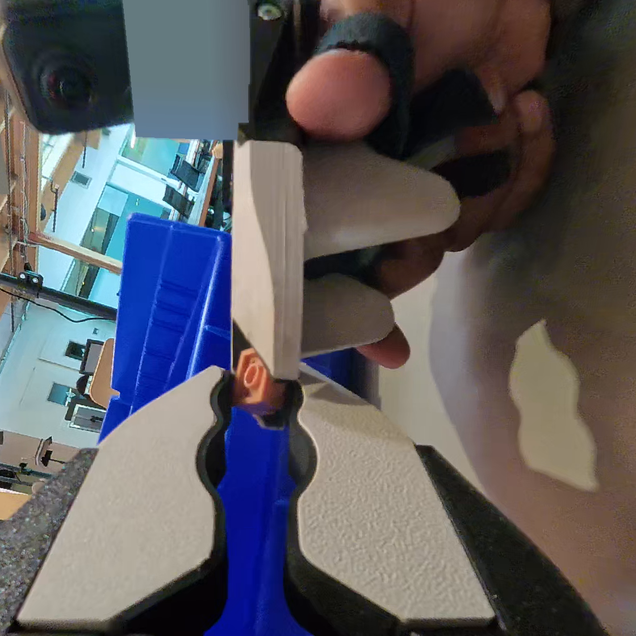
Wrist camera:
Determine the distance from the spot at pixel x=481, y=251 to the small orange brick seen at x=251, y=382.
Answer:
0.15 metres
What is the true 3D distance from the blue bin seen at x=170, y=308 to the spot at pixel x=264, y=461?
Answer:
0.15 metres
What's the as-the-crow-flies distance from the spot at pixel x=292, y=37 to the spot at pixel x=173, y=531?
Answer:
0.13 metres
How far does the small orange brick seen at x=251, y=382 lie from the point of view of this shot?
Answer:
0.12 metres
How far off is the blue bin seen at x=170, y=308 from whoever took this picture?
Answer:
0.32 metres
